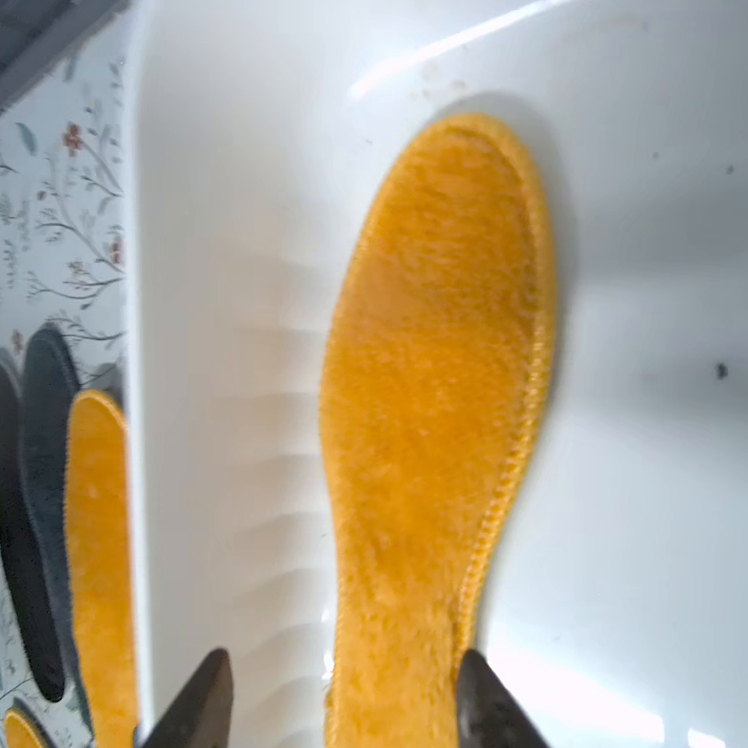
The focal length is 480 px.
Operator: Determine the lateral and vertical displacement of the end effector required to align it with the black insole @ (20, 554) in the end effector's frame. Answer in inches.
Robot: Move the gripper 9.6 inches to the left and 6.4 inches down.
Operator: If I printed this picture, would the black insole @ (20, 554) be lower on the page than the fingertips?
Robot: No.
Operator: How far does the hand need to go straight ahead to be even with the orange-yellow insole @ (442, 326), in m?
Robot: It's 0.075 meters.
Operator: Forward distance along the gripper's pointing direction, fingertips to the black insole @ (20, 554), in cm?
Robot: Around 20.8 centimeters to go.
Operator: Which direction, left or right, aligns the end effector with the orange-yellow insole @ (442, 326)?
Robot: Pretty sure it's right.
